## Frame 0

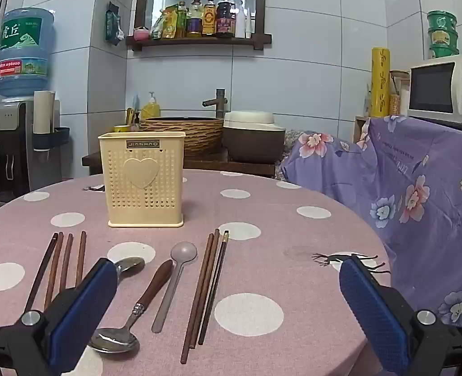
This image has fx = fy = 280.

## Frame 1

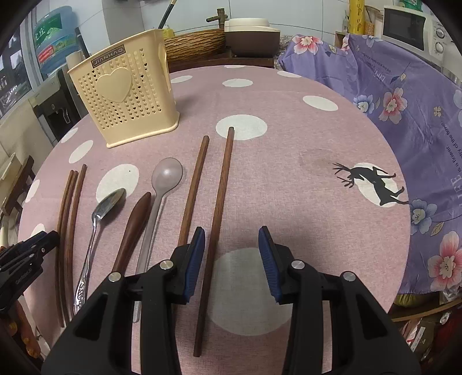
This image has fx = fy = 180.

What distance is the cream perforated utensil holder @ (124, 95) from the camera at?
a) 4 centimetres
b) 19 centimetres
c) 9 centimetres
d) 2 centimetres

b)

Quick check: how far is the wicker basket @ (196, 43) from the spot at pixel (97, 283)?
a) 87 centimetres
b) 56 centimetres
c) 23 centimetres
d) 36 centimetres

a)

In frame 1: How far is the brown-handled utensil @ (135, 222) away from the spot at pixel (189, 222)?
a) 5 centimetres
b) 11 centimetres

a)

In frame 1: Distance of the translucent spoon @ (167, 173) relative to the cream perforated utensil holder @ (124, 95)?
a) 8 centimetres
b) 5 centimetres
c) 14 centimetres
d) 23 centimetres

c)

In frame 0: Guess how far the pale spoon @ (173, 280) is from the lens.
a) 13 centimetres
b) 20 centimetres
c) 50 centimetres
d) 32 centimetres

d)

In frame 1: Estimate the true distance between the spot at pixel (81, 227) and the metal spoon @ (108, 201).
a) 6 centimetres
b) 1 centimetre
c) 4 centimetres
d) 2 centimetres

a)

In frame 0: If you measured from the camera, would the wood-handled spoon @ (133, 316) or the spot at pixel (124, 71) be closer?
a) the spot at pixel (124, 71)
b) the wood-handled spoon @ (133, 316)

b)

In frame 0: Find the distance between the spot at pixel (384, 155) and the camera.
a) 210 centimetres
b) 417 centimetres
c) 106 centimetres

c)

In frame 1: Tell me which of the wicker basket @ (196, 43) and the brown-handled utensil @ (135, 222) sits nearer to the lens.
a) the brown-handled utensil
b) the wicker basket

a)

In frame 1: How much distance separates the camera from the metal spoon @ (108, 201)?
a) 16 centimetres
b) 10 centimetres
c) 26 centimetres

a)

